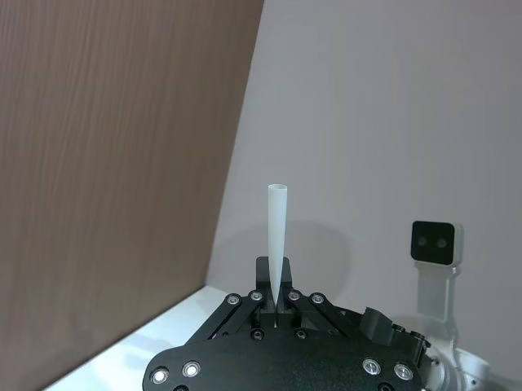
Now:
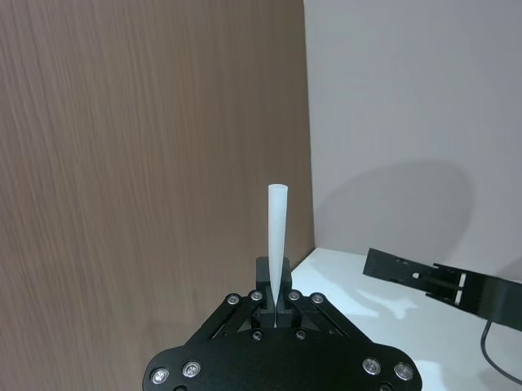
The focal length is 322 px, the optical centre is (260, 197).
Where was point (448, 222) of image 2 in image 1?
[326, 282]
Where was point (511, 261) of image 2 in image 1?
hidden
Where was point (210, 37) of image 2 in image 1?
[164, 58]
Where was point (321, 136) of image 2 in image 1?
[236, 180]
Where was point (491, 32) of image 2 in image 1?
[383, 137]
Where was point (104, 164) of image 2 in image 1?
[16, 138]
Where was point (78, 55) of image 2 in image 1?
[27, 21]
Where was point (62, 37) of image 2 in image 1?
out of view
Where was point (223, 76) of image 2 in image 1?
[165, 97]
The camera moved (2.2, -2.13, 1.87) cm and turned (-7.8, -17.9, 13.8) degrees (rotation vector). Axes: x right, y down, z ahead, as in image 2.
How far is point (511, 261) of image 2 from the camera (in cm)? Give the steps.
Same point in image 1: hidden, so can't triangulate
Estimated depth ≈ 62.0 cm
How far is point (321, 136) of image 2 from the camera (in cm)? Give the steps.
Same point in image 1: (236, 180)
Lens distortion: small
With the camera's turn undone = (236, 180) rotated by (7.8, 17.9, -13.8) degrees = (329, 129)
Disparity in x = 329 - 321 = 8 px, too small to triangulate
Estimated depth ≈ 74.1 cm
